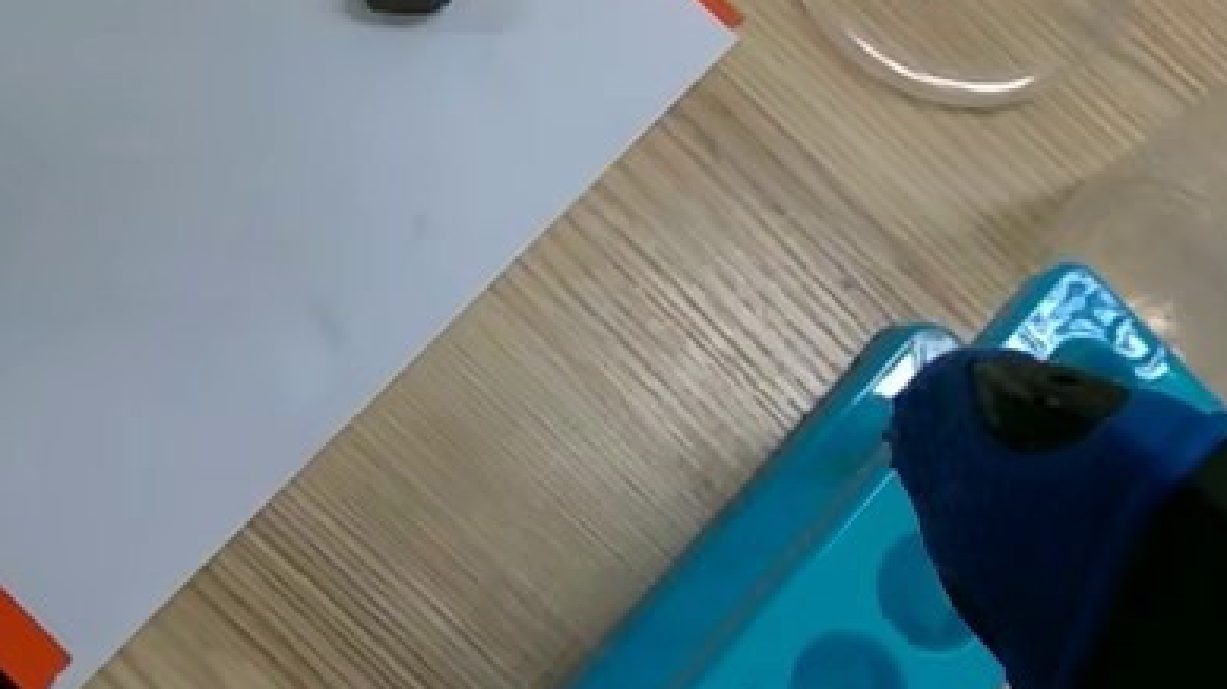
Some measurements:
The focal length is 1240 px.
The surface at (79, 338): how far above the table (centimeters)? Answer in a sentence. It's 0.0 cm up.
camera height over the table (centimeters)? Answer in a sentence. It's 26.2 cm up.
